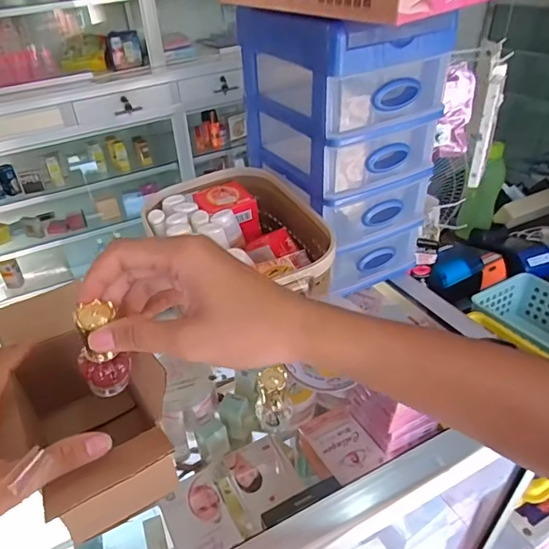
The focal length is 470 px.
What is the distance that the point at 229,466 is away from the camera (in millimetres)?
565

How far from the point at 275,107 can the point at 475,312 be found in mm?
469

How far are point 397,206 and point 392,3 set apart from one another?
0.205 m

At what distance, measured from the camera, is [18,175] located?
157.1 cm

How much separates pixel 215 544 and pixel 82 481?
0.300m

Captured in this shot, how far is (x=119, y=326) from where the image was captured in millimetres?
241

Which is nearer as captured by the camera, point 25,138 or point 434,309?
point 434,309

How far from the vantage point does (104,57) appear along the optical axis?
68.10 inches

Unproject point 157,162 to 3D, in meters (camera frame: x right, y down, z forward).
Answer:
(-0.481, -0.454, 1.915)

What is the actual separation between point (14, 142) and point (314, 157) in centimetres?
151.9

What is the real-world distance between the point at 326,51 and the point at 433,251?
0.373m

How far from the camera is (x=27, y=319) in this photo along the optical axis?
0.359 m

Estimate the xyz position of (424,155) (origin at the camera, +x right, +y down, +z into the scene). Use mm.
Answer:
(150, -119, 494)

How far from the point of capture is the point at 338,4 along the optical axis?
13.97 inches

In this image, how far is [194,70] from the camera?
1749 mm

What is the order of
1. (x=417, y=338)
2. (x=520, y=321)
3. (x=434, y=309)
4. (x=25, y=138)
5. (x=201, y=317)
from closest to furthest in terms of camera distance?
(x=201, y=317)
(x=417, y=338)
(x=434, y=309)
(x=520, y=321)
(x=25, y=138)

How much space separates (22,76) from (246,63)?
4.681 ft

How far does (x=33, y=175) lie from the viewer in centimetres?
159.3

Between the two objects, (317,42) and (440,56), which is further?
(440,56)

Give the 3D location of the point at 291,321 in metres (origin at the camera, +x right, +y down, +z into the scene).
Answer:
(0.009, 0.024, 0.238)

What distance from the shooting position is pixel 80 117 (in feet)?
5.049

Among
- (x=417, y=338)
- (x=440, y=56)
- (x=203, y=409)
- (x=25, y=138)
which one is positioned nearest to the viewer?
(x=417, y=338)

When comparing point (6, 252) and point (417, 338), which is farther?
point (6, 252)
